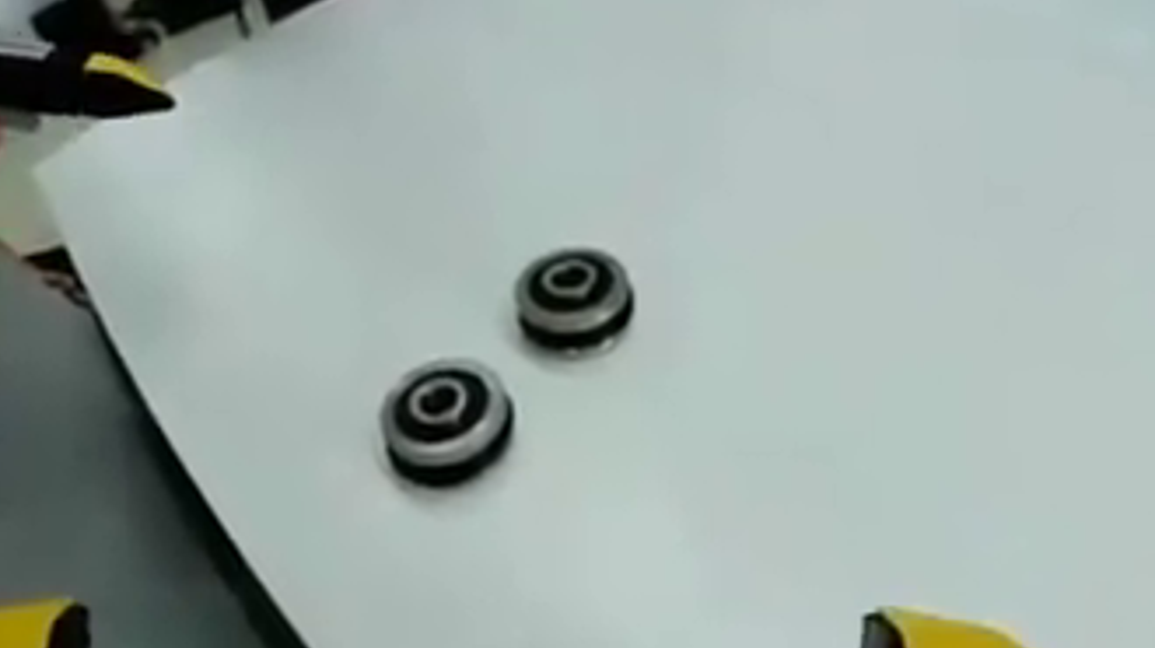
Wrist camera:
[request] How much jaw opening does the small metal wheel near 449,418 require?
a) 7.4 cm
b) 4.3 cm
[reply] b)
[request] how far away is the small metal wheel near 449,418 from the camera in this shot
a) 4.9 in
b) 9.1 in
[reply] b)
